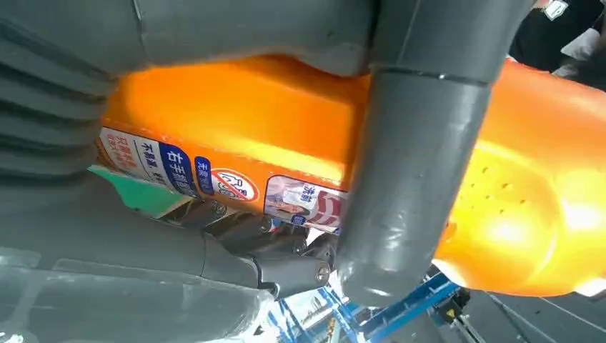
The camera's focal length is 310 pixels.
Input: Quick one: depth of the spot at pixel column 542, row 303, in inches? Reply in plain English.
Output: Relative to the camera, the spot at pixel column 542, row 303 sits at a depth of 113.8in.
